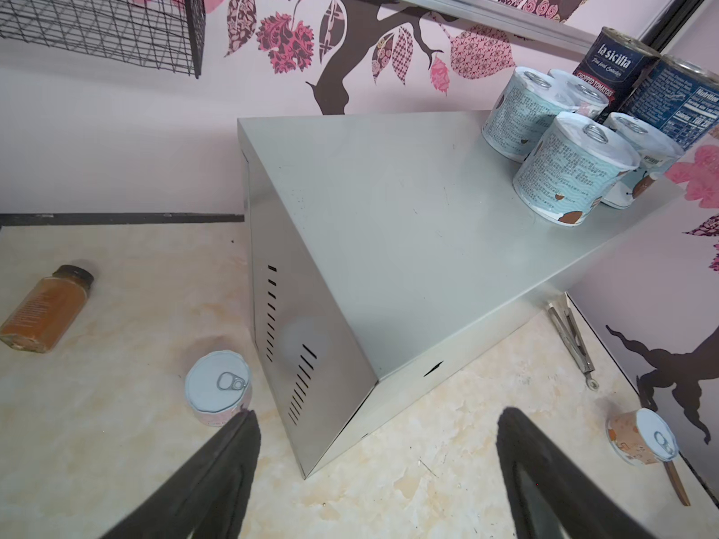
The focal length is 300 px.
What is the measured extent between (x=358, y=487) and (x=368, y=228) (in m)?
0.373

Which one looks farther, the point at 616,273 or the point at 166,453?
the point at 616,273

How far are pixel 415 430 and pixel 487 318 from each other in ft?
1.175

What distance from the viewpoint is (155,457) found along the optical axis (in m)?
0.391

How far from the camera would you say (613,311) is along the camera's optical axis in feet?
2.347

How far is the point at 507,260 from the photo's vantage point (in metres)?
0.214

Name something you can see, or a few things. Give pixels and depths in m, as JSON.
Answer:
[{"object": "amber bottle", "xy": [44, 310], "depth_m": 0.414}, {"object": "counter", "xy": [442, 440], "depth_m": 0.477}, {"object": "table", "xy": [78, 443], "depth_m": 0.383}, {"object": "pink can", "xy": [218, 387], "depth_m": 0.394}]

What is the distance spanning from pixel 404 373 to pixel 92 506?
41.5 cm

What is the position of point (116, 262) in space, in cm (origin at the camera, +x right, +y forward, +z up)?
(-39.6, 51.7, 1.1)

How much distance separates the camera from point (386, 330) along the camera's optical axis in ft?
0.512

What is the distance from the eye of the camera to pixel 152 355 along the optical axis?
0.453 meters

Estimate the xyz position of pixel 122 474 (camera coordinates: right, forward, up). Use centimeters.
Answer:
(-27.4, 37.6, -22.1)

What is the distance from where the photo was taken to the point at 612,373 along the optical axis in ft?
2.080

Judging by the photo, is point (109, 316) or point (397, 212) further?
point (109, 316)

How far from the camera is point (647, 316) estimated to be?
64.9 centimetres

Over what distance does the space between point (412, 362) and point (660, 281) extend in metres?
0.786

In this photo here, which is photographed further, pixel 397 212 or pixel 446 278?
pixel 397 212

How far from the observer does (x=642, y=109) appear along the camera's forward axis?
30.9 cm
